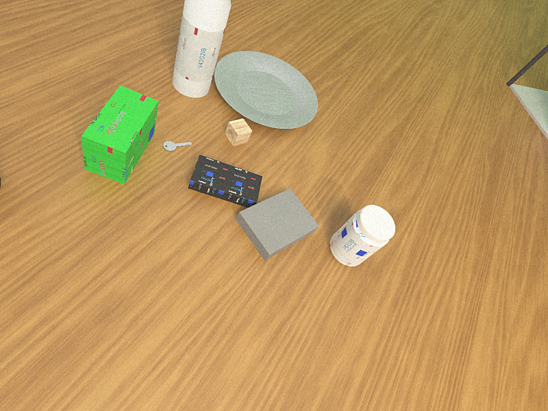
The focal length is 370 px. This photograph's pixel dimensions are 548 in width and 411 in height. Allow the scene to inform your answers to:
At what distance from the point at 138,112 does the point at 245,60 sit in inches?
14.47

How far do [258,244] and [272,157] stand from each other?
0.21 m

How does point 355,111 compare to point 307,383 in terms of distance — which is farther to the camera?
point 355,111

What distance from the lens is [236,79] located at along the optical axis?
0.81 metres

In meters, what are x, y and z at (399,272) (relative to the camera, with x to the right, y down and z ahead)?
(0.236, 0.127, 0.689)

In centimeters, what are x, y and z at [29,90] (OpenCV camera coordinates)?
(-41.4, -19.5, 62.1)

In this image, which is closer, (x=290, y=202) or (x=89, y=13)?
(x=290, y=202)

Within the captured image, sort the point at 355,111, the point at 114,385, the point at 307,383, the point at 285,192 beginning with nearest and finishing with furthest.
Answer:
the point at 114,385, the point at 307,383, the point at 285,192, the point at 355,111

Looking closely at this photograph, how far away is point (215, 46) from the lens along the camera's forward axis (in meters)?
0.66

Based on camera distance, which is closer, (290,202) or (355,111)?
(290,202)

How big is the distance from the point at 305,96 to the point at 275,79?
83 mm

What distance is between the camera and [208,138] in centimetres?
70.1

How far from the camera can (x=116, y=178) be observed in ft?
1.90

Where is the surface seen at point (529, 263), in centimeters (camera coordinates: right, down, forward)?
(58.2, 13.2, 83.5)

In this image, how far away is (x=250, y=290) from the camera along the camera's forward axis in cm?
56.8

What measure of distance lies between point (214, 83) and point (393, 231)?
0.48m

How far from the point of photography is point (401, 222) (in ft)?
2.50

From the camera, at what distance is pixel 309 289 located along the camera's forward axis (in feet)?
1.98

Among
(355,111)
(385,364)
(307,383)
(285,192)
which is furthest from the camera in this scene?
(355,111)

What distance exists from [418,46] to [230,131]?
2.871ft

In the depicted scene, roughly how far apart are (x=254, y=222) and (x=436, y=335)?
37.5cm

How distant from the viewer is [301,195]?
0.71 meters

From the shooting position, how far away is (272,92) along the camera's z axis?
2.742ft
